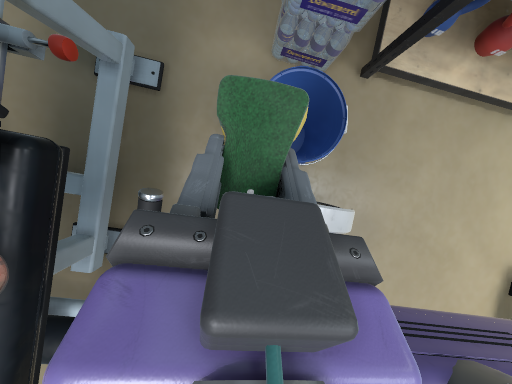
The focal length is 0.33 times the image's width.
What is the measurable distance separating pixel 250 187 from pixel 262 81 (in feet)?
0.238

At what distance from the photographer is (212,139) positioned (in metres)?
0.134

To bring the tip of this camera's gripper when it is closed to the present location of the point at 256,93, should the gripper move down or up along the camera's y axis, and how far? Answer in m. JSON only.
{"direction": "up", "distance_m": 0.038}

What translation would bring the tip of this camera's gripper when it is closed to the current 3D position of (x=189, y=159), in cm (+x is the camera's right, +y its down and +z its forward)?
(-27.2, -10.6, 63.7)

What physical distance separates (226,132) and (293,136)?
48 millimetres

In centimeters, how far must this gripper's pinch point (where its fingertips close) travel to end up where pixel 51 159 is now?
30.2

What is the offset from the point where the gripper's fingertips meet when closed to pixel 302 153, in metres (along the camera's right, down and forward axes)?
(0.189, -0.124, 0.603)

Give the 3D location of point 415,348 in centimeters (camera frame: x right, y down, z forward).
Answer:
(12.5, 12.3, 14.9)

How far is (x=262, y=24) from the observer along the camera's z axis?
0.784 metres

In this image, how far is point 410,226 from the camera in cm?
93.3

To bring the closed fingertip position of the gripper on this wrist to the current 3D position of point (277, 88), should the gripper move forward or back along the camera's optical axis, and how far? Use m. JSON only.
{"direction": "back", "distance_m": 0.028}

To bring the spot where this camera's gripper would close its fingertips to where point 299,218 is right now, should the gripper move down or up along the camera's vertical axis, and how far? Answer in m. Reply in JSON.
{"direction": "down", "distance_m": 0.037}

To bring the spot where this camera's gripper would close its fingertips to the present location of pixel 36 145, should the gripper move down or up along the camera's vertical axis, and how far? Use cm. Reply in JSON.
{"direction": "up", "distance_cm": 3.0}

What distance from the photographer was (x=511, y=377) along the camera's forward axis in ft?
0.438

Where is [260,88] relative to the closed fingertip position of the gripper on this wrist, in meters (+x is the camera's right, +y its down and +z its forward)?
(0.007, -0.041, -0.025)

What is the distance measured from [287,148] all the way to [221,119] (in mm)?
52

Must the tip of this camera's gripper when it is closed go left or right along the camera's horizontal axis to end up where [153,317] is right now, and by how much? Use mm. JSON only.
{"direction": "left", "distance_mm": 22}

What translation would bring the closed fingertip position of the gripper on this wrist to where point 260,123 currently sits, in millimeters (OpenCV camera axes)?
(7, -17, -25)

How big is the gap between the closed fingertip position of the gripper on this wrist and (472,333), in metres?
0.272

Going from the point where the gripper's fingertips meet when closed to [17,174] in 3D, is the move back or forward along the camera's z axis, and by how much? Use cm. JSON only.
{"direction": "forward", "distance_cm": 8.1}
